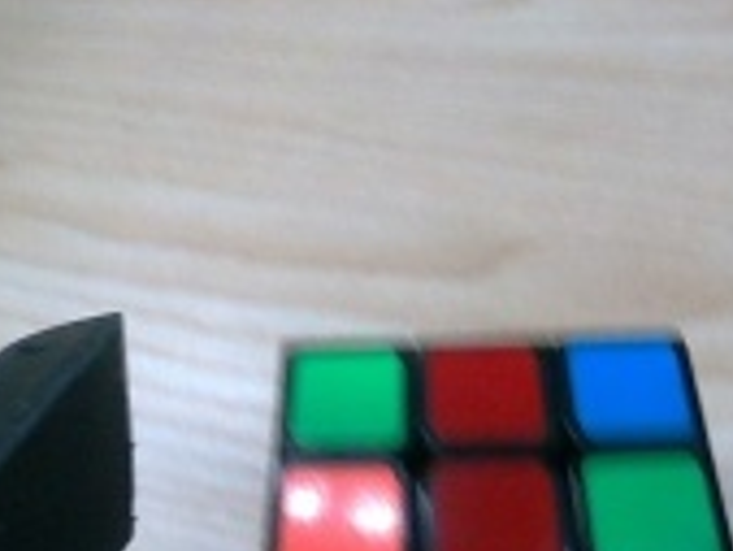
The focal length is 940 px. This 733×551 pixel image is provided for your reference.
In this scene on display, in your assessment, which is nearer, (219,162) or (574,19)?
(219,162)

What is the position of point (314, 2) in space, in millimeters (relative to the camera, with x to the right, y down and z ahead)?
(-15, -80, 282)

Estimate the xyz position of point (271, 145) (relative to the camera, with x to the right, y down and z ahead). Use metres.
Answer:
(-0.024, -0.033, 0.243)

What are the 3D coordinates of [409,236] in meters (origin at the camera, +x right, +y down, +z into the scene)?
(0.010, -0.009, 0.219)

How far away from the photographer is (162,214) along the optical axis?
0.230 meters

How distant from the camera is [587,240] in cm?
21.4

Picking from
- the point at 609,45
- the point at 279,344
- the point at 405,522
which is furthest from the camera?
the point at 609,45

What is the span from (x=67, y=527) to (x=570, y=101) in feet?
0.631

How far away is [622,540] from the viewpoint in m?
0.108

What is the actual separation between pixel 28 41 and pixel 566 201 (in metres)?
0.165

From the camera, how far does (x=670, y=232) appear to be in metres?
0.214

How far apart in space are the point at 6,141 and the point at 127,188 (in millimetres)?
42

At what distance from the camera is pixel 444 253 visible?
0.705 ft

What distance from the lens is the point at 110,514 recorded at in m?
0.093

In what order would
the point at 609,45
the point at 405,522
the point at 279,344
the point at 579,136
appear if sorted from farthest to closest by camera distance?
the point at 609,45
the point at 579,136
the point at 279,344
the point at 405,522

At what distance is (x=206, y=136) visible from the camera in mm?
247

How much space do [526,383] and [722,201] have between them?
4.63 inches

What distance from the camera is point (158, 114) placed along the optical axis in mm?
255

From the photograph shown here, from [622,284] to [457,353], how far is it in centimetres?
9.0

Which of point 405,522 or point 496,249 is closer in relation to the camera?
point 405,522

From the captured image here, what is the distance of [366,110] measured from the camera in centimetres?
24.9

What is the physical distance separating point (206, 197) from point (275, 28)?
0.224 ft

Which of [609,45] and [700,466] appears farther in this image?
[609,45]
